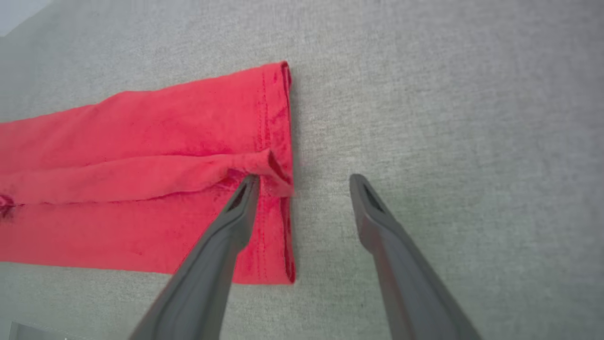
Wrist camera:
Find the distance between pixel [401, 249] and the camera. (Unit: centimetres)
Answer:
7 cm.
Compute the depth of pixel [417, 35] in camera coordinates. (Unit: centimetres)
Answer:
14 cm.
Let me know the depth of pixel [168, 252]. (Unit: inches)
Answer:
6 in.
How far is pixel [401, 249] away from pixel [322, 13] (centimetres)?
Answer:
16 cm.
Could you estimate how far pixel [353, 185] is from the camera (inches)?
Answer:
4 in.
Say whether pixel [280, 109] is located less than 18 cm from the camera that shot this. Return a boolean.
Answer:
True
